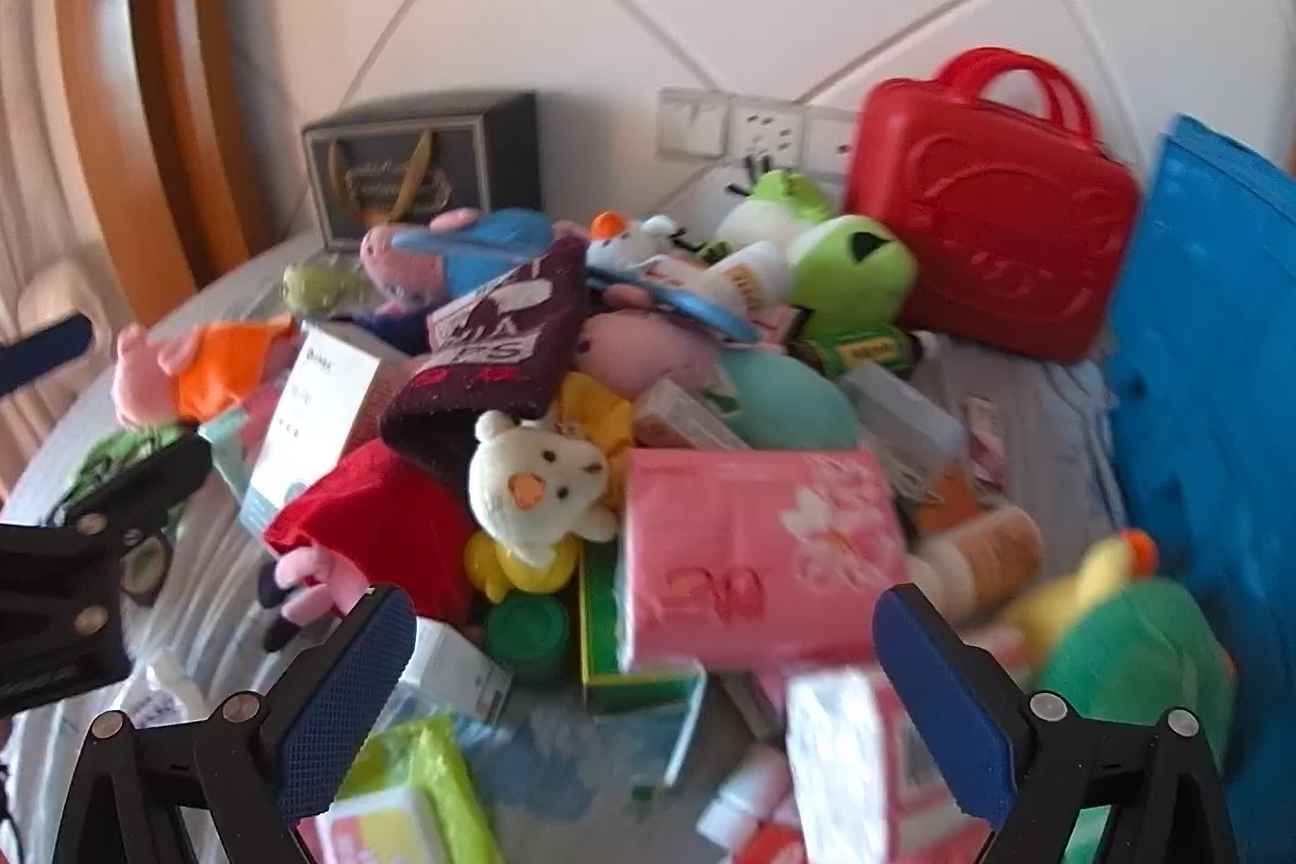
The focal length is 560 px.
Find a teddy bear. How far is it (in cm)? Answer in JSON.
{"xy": [537, 482], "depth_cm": 19.7}
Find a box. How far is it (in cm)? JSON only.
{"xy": [402, 159], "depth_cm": 48.3}
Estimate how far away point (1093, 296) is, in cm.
39.0
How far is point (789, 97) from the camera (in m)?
0.519
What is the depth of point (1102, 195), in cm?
34.4
